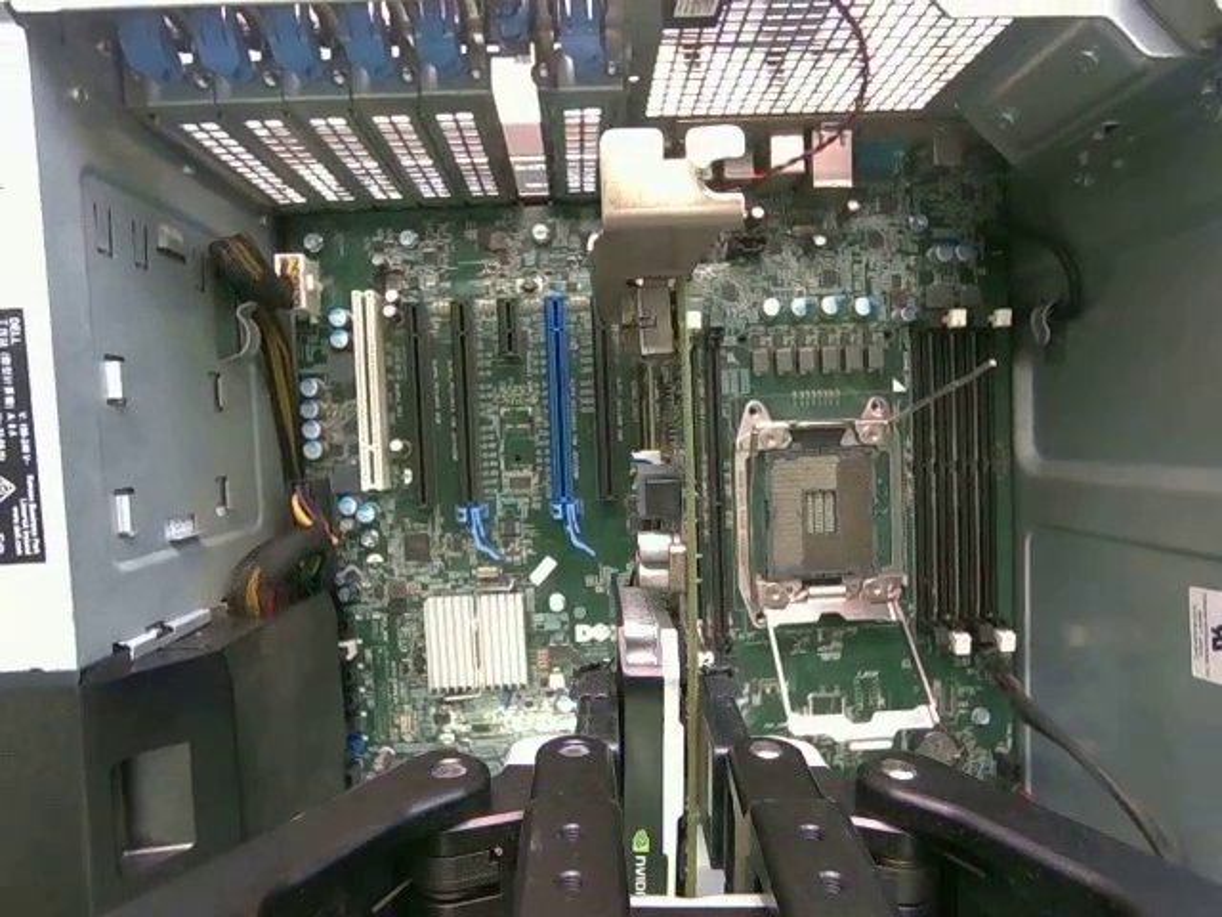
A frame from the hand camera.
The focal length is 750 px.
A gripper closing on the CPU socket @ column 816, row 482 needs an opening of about 0.076 metres.
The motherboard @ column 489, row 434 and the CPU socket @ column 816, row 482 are 0.148 metres apart.
